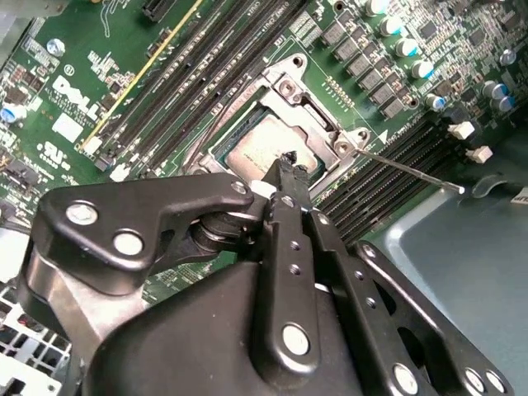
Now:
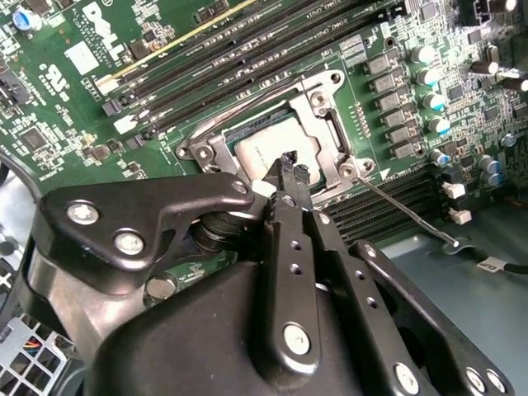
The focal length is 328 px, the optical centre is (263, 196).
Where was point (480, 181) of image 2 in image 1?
[492, 110]
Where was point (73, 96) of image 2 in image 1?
[72, 163]
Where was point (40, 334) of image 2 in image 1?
hidden
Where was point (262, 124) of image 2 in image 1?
[244, 131]
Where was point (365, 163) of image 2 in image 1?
[360, 133]
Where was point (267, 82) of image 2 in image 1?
[234, 89]
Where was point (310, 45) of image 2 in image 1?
[261, 40]
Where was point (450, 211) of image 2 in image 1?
[466, 153]
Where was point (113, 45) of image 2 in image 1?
[88, 107]
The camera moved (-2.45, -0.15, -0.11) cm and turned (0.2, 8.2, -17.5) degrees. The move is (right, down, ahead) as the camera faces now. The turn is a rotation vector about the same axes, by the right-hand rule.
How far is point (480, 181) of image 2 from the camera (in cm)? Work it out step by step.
Same point in image 1: (492, 110)
Lens distortion: small
Without the rotation = (492, 110) rotated by (-0.2, -8.2, 17.5) degrees = (442, 178)
Disparity in x = 442 − 480 = -38 px
Pixels from centre = 442 − 263 = 179 px
Depth = (focal length × move right − pixels from centre × move ahead) / disparity = (328 × (-2.45) − 179 × (-0.11)) / (-38) = (-803.6 − (-19.69)) / (-38) = -783.91 / (-38) = 20.6 cm
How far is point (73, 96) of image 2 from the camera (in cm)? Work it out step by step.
Same point in image 1: (72, 163)
Lens distortion: small
Without the rotation = (72, 163) rotated by (-0.2, -8.2, 17.5) degrees = (25, 92)
Disparity in x = 25 − 73 = -48 px
Pixels from centre = 25 − 263 = -238 px
Depth = (focal length × move right − pixels from centre × move ahead) / disparity = (328 × (-2.45) − (-238) × (-0.11)) / (-48) = (-803.6 − 26.18) / (-48) = -829.78 / (-48) = 17.3 cm
